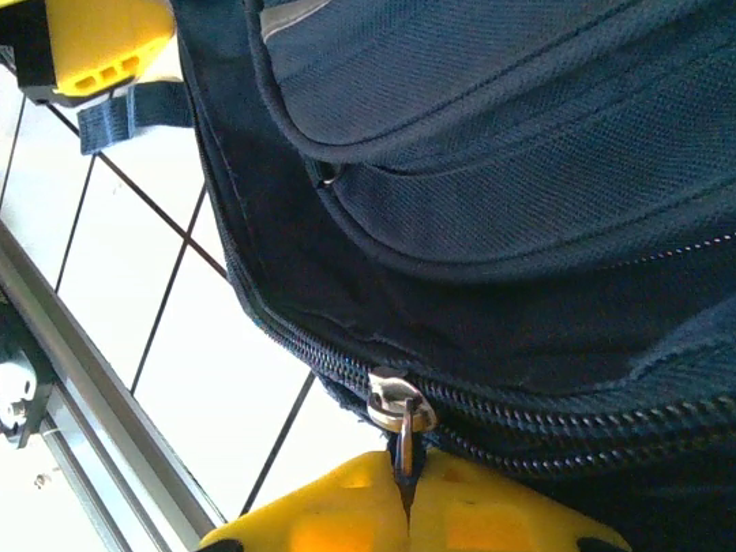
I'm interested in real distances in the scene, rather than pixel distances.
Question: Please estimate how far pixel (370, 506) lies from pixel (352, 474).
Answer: Around 1.0cm.

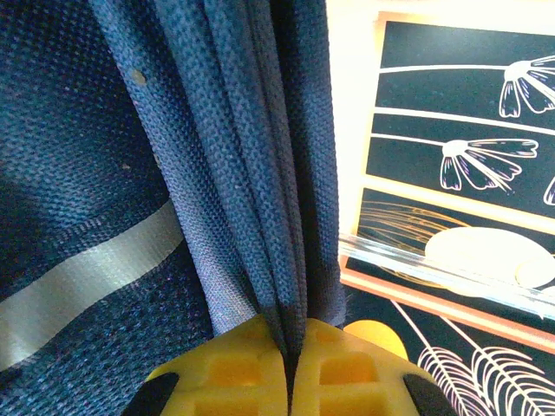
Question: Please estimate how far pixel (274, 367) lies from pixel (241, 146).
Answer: Around 4.3cm.

